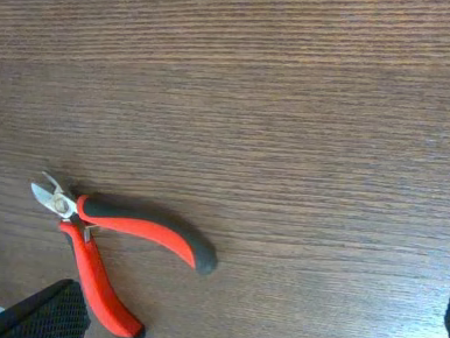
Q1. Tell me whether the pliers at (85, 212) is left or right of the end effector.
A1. Left

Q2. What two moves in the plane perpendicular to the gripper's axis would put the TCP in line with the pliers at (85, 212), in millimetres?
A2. 96 millimetres to the left / 39 millimetres down

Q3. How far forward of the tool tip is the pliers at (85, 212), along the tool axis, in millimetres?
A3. 101 millimetres

